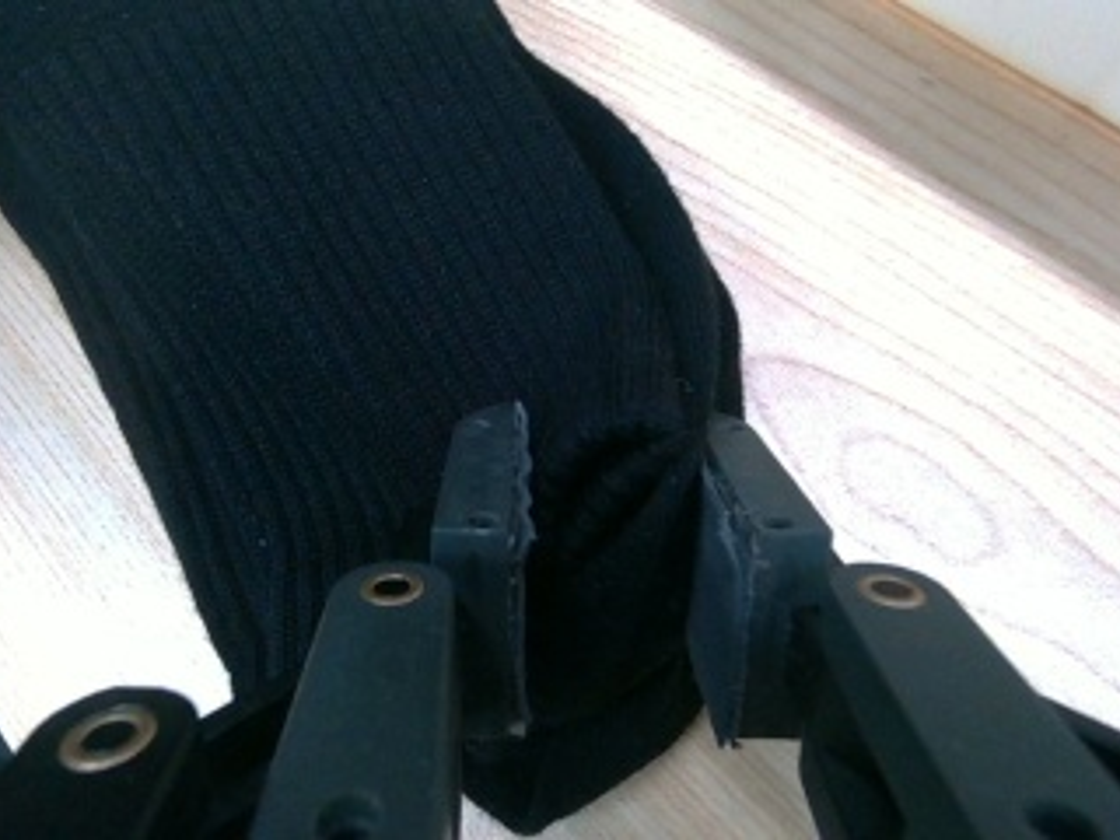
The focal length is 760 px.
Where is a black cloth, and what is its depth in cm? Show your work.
Location: (351, 225)
Opposite edges: (138, 457), (670, 197)
Size in the image = √((670 − 138)² + (457 − 197)²) = 592 px
True size ≈ 8.0 cm
Distance = focal length × true size / size in the image = 760 × 8.0 / 592 = 10.3 cm
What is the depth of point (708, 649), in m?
0.08
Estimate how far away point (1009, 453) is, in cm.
11.1
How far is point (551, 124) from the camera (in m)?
0.10
